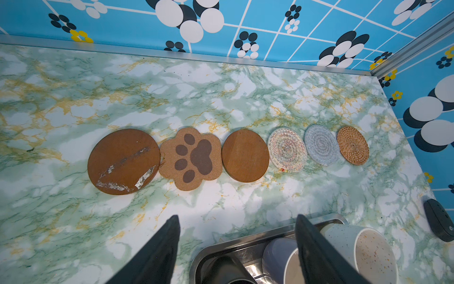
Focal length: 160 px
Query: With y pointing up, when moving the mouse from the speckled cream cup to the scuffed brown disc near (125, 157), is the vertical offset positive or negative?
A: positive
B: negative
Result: A
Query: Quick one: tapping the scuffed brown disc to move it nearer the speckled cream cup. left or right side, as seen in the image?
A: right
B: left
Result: B
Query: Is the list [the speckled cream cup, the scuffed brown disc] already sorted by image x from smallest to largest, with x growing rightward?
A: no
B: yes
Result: A
